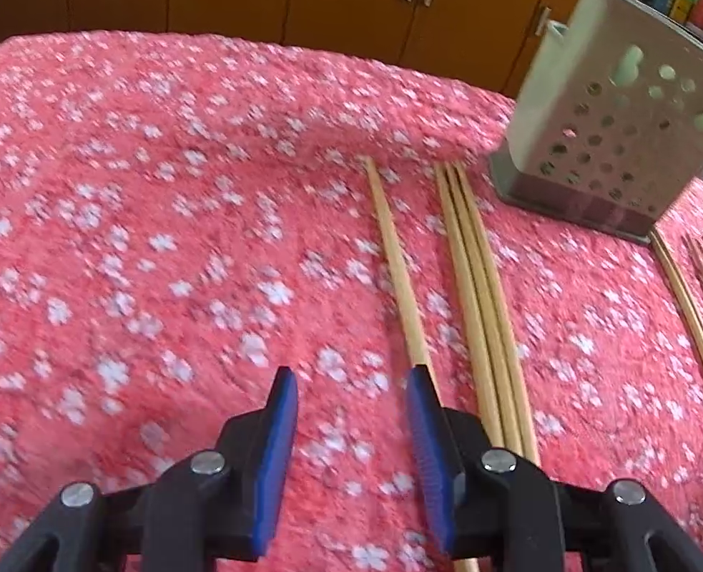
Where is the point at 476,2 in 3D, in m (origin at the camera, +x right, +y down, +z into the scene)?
(0.375, -0.845, 1.081)

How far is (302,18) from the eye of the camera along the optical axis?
113.0 centimetres

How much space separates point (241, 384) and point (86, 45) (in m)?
0.337

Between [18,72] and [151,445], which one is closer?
[151,445]

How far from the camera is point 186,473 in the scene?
0.241 ft

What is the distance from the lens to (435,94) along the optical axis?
0.324 m

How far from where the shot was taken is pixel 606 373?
182 mm

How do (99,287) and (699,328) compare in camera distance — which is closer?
(99,287)

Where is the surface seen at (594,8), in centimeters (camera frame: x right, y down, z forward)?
(11.5, -13.0, 15.3)

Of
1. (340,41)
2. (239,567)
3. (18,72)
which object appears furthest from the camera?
(340,41)

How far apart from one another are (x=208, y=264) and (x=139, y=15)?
4.424 feet

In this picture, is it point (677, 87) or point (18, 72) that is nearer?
point (677, 87)

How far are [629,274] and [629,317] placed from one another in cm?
4.0

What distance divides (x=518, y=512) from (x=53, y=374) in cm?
15.1

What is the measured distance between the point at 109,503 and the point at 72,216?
15.4 cm

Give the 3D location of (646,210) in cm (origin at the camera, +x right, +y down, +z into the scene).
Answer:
(19.6, -4.9, 24.1)

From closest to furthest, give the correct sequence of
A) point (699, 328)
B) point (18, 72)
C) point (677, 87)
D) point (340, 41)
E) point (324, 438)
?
point (324, 438) → point (677, 87) → point (699, 328) → point (18, 72) → point (340, 41)

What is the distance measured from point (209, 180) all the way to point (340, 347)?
11.0cm

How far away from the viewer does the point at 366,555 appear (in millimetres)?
118

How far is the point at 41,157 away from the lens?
0.643ft

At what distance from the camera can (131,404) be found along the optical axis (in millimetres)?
132

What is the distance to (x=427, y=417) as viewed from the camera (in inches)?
3.83

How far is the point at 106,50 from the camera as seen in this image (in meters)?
0.283
